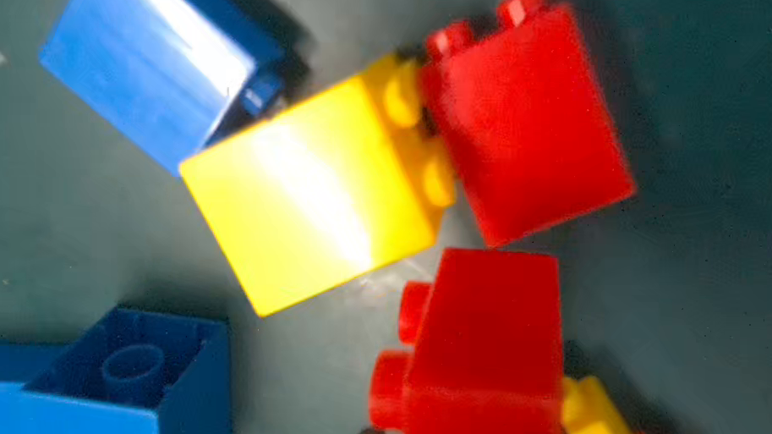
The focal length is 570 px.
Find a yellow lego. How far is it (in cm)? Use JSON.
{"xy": [326, 193], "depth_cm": 10.5}
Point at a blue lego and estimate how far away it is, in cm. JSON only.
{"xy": [95, 425], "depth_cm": 12.0}
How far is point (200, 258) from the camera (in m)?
0.144
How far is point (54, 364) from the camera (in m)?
0.128
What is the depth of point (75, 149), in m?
0.140
